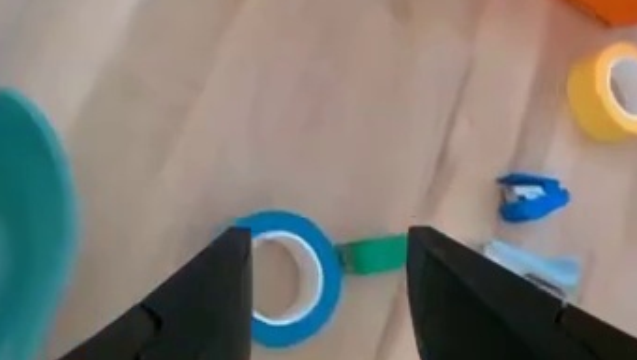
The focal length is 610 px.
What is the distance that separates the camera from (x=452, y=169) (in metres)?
0.357

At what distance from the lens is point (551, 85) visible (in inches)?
15.71

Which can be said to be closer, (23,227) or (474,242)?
(23,227)

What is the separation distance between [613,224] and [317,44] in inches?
8.78

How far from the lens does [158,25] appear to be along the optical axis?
299 mm

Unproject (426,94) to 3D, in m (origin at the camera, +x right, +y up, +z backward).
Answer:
(0.062, 0.050, -0.358)

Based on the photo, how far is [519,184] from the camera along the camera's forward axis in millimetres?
361

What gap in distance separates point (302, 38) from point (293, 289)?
0.135 meters

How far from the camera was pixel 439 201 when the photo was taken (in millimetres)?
350

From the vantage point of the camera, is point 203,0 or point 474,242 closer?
point 203,0

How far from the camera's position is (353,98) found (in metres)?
0.338

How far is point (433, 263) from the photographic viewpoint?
0.306 feet

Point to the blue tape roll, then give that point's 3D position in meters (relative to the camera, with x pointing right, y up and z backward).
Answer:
(287, 280), at (-0.015, -0.047, -0.293)

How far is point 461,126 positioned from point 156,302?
1.022 feet

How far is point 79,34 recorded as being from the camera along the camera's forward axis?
0.282 m

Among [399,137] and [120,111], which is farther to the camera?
[399,137]

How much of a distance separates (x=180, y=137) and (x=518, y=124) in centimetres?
21.0

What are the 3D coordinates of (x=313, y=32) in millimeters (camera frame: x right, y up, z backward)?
(-3, 82, -334)
